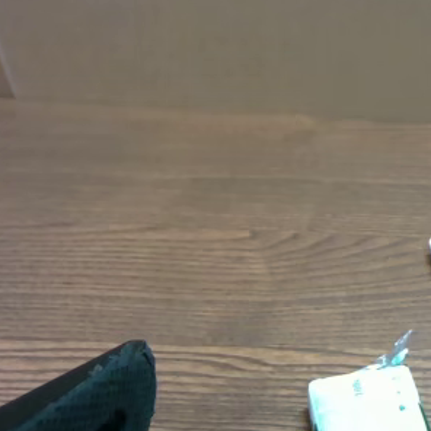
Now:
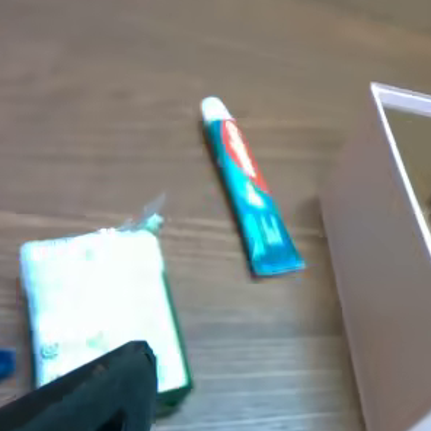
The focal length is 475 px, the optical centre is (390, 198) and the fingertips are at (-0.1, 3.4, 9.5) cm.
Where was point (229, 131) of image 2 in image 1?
out of view
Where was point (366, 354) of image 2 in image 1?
out of view
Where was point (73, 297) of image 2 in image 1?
out of view
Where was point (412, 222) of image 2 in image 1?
out of view
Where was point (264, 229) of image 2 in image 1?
out of view
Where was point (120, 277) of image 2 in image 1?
[387, 411]
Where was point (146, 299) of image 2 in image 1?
out of view
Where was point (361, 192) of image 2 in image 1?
out of view
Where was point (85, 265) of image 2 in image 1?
[359, 400]
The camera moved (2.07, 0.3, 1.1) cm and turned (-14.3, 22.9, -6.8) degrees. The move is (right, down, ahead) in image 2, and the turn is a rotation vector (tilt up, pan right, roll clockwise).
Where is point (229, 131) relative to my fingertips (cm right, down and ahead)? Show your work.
In image 1: out of view, so can't triangulate
Depth by eye ≈ 32.5 cm
Right of the camera = (x − centre x) × depth ÷ focal length = (229 − 390) × 32.5 ÷ 475 = -11.0 cm
Down from the camera = (y − centre y) × depth ÷ focal length = (131 − 198) × 32.5 ÷ 475 = -4.6 cm
From the fingertips = (right, down, depth) − fingertips = (-11.0, -4.6, 32.5) − (-0.1, 3.4, 9.5) = (-10.9, -8.0, 23.0) cm
Between the fingers? no
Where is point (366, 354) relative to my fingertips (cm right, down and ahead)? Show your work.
In image 1: out of view, so can't triangulate
Depth by eye ≈ 25.8 cm
Right of the camera = (x − centre x) × depth ÷ focal length = (366 − 390) × 25.8 ÷ 475 = -1.3 cm
Down from the camera = (y − centre y) × depth ÷ focal length = (354 − 198) × 25.8 ÷ 475 = 8.5 cm
From the fingertips = (right, down, depth) − fingertips = (-1.3, 8.5, 25.8) − (-0.1, 3.4, 9.5) = (-1.2, 5.1, 16.3) cm
Between the fingers? no
